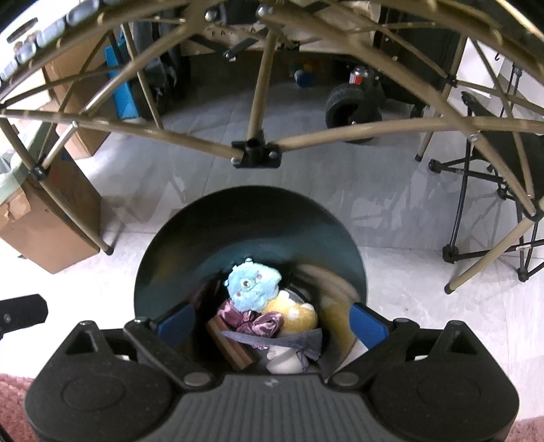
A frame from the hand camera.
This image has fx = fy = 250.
[INFO] the light blue plush at pixel (253, 287) width across: 9 cm
[INFO] the black wheeled cart at pixel (353, 105) vs the yellow plush at pixel (299, 318) nearer: the yellow plush
[INFO] camera proximity the light blue plush at pixel (253, 287) vs the black round bin at pixel (251, 231): the black round bin
